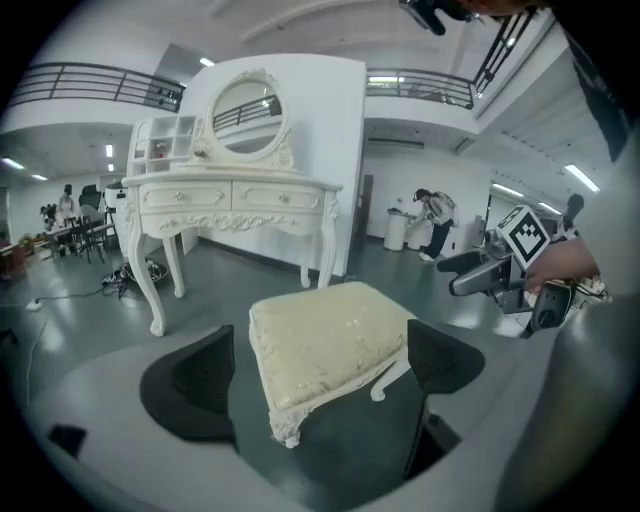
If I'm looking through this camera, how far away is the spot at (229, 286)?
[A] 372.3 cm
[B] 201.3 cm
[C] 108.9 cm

C

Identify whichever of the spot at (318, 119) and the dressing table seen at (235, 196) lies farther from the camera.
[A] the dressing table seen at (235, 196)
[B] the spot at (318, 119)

B

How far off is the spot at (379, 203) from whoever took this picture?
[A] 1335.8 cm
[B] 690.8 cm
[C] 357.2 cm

C

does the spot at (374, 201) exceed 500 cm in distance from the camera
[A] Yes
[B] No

B

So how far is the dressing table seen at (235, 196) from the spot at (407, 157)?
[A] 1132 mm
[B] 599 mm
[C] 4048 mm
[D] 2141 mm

C

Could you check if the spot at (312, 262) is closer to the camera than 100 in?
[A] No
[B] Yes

B

